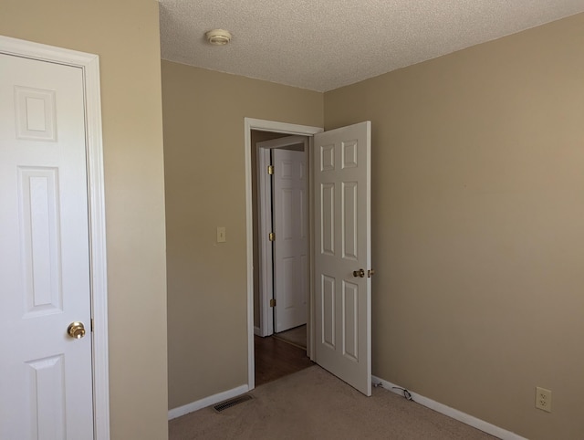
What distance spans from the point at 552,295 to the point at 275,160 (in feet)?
9.46

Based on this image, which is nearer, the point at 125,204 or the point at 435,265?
the point at 125,204

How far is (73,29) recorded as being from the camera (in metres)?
1.65

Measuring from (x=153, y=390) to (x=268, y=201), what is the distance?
8.74 feet

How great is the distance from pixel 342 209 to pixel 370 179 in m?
0.33

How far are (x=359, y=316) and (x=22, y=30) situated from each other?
8.72ft

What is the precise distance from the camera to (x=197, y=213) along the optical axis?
282 centimetres

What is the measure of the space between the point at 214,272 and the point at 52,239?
1.39 meters

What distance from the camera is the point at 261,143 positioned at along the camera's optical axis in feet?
13.9

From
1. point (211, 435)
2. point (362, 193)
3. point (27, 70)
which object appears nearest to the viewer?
point (27, 70)

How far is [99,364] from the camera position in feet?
5.64

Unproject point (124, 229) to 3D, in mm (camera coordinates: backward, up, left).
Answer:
(-1794, -44, 771)

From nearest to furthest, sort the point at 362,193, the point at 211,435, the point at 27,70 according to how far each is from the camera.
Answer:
1. the point at 27,70
2. the point at 211,435
3. the point at 362,193

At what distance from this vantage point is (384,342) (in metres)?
3.13

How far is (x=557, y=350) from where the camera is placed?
2186 mm

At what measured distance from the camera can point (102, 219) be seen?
5.64 feet

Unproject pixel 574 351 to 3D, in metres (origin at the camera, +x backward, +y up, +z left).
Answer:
(-2.13, -0.72, -1.54)

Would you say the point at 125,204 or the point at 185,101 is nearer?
the point at 125,204

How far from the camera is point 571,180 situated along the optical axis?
6.94ft

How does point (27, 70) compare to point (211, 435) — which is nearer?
point (27, 70)

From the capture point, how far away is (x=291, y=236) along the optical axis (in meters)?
4.49

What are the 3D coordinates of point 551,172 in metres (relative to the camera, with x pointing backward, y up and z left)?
(-2.19, 0.26, -1.46)

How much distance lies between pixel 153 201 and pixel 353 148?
67.0 inches
